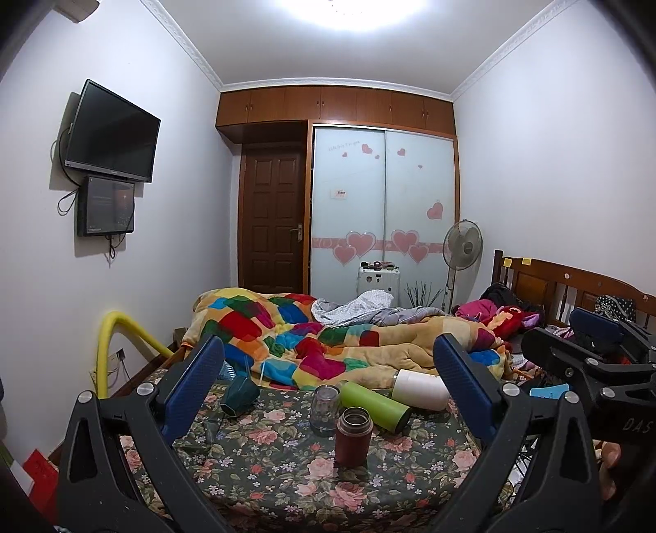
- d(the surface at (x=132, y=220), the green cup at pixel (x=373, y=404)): 4.9 feet.
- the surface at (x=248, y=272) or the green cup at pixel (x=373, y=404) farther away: The surface at (x=248, y=272).
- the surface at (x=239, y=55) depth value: 5.1 feet.
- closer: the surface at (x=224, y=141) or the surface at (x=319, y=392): The surface at (x=319, y=392).
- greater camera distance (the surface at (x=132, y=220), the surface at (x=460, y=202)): The surface at (x=460, y=202).
